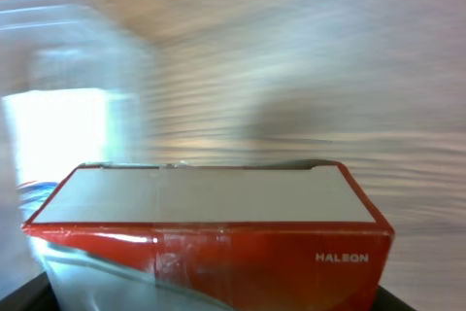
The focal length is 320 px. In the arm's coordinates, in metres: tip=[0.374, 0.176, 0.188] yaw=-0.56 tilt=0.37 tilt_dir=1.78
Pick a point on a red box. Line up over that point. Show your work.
Red box: pixel (183, 246)
Spot straight below the gripper: (259, 155)
Offset right in the picture ≈ 0.007 m, ignoring height (the point only appears left of the landing spot because of the viewpoint)
Offset up in the picture ≈ 0.024 m, ignoring height (the point only appears below the landing spot because of the viewpoint)
Picture right, in the arm's axes = (cos(yaw), sin(yaw)) = (cos(-0.56), sin(-0.56)) = (0.847, -0.531)
Picture up, in the arm's axes = (-sin(yaw), cos(yaw)) = (0.531, 0.847)
Move = offset right · picture right + offset up · picture up = 0.007 · (0.847, -0.531) + 0.024 · (0.531, 0.847) = (0.019, 0.017) m
New position = tip + move = (0.374, 0.176) + (0.019, 0.017) = (0.393, 0.193) m
Length of the move = √(0.019² + 0.017²) = 0.025 m
Already lined up (within 0.02 m)? 0.025 ≥ 0.02, so no
